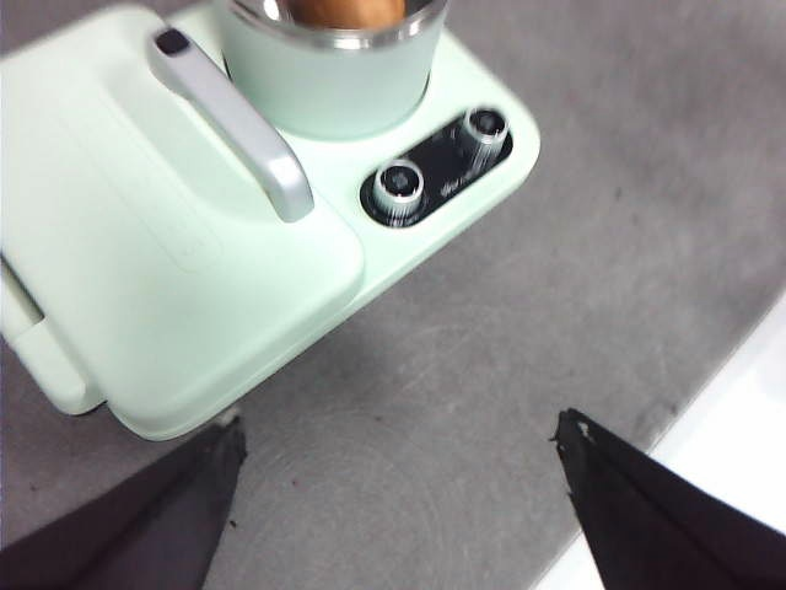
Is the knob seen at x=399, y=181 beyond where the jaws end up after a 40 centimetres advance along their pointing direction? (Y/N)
N
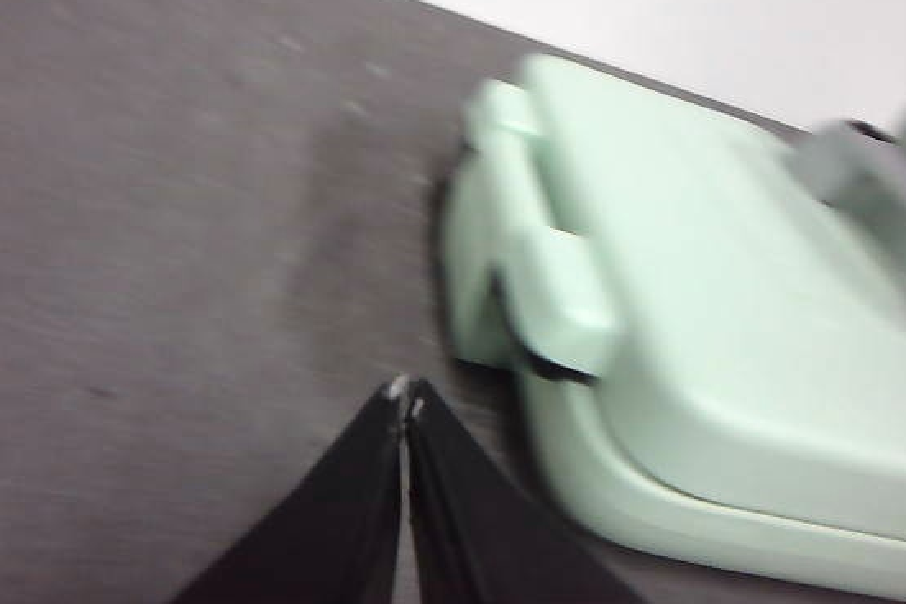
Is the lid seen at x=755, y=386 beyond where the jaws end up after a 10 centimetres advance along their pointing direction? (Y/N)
N
